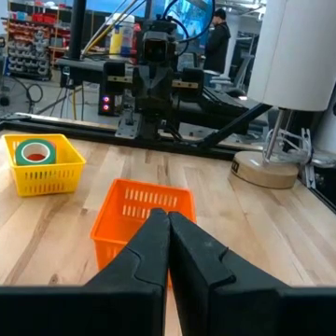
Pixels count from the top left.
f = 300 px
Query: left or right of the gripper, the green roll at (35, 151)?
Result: The green roll at (35, 151)? left.
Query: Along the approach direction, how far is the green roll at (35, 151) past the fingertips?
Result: That'd be 14.9 inches.
